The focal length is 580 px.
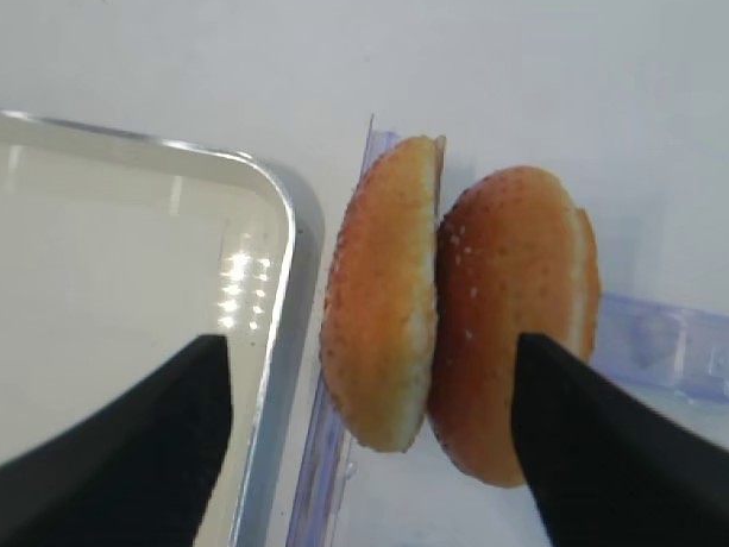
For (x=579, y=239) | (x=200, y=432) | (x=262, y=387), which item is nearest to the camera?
(x=200, y=432)

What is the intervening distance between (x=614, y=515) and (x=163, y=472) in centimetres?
6.4

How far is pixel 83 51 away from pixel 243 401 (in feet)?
0.52

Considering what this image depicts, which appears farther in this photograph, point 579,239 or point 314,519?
point 314,519

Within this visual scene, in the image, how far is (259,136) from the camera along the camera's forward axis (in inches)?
9.38

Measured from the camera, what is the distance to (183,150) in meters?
0.21

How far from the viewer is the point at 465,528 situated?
234 mm

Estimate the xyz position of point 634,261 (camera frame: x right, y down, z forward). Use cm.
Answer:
(10.6, -0.5, 22.8)

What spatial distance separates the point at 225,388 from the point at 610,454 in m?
0.07

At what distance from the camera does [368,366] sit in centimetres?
14.1

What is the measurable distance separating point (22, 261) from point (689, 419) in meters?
0.27

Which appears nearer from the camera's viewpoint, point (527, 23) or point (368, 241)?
point (368, 241)

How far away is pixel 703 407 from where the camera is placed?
8.95 inches

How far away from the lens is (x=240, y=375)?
0.776 ft

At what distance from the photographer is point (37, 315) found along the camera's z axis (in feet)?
0.79

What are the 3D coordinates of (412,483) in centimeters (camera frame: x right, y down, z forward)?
(1.9, 8.4, 23.5)

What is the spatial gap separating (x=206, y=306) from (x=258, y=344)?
0.086 ft

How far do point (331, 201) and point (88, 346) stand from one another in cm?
11.5

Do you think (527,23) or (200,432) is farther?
(527,23)

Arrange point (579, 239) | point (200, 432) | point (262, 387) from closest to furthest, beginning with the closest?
point (200, 432)
point (579, 239)
point (262, 387)

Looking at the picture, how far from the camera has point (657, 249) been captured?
22.8 cm

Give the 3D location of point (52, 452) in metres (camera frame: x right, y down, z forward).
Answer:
(-0.040, 0.023, 0.077)

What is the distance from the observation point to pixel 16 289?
0.796 feet
